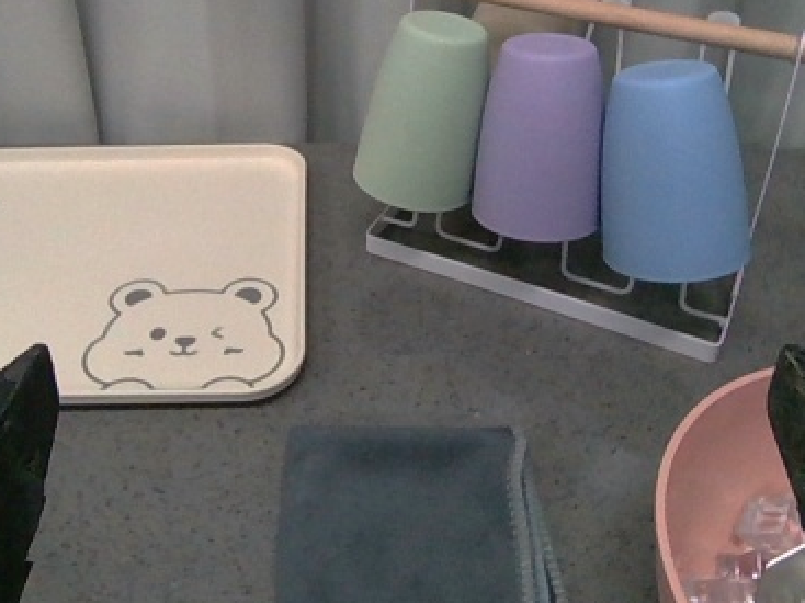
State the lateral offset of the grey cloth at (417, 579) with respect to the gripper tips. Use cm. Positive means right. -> 3.2
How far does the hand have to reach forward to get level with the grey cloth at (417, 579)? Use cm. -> 16.1
